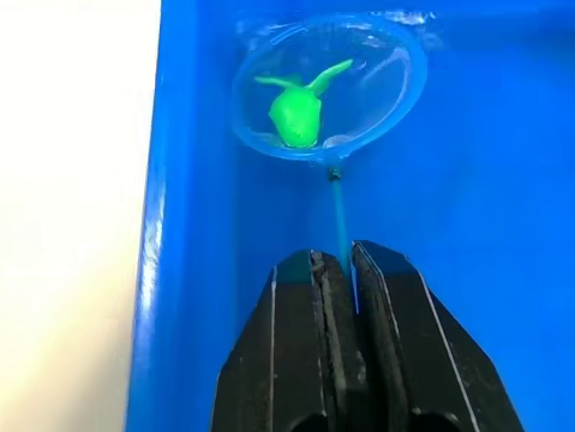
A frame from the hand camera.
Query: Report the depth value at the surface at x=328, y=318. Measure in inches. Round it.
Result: 3 in
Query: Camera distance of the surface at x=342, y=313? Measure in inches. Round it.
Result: 3 in
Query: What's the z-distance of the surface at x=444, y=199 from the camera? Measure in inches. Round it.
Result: 7 in
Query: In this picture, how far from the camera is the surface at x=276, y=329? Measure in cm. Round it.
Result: 7 cm
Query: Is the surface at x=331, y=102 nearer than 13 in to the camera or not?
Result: Yes
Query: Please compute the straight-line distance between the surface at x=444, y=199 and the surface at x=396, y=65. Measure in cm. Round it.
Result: 6 cm
